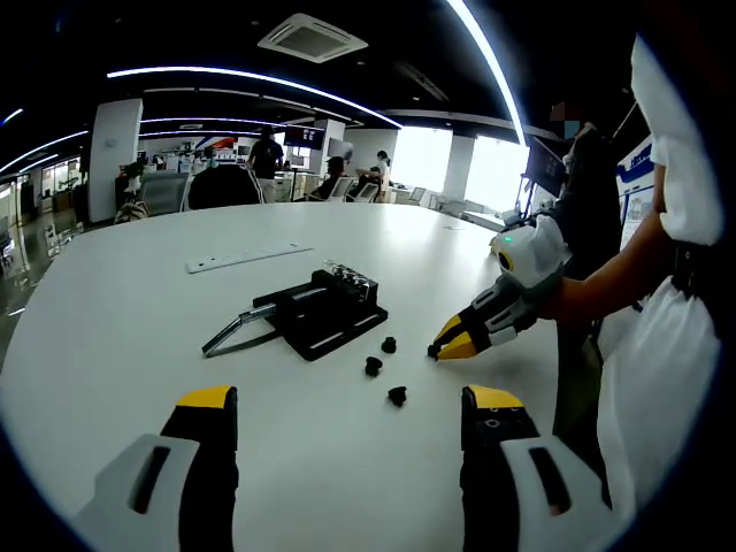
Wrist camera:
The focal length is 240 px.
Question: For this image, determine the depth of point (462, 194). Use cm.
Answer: 504.7

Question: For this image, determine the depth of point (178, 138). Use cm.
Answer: 449.1

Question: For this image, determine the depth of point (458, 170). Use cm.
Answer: 499.8

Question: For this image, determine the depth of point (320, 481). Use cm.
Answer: 13.2

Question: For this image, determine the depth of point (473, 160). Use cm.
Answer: 467.9

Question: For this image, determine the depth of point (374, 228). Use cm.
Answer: 88.5

